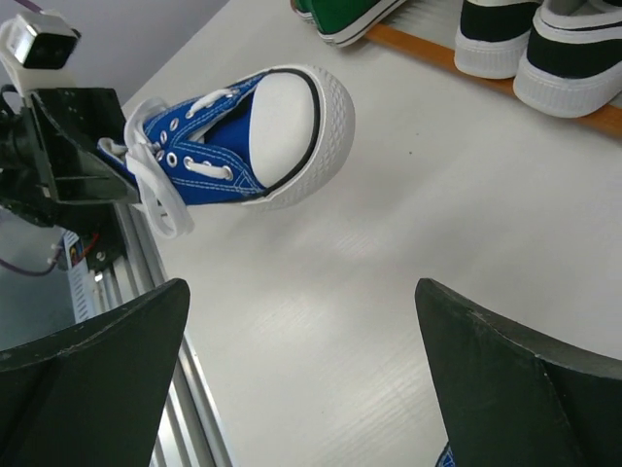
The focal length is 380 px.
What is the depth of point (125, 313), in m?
0.103
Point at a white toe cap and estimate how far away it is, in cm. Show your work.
Pixel: (284, 107)
Edge pixels: (275, 183), (287, 73)
Span in the image = √((287 − 275)² + (183 − 73)²) = 111 px
Actual span ≈ 6.1 cm
Distance = focal length × actual span / span in the image = 380 × 6.1 / 111 = 20.9 cm
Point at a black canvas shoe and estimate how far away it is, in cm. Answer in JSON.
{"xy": [569, 75], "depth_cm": 28.9}
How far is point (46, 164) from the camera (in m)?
0.338
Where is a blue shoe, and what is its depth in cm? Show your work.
Pixel: (262, 141)
Edge pixels: (216, 91), (247, 206)
Span in the image = √((247 − 216)² + (206 − 91)²) = 119 px
Actual span ≈ 7.4 cm
Distance = focal length × actual span / span in the image = 380 × 7.4 / 119 = 23.6 cm
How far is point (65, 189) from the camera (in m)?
0.346
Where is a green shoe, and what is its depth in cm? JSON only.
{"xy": [342, 19], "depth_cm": 46.2}
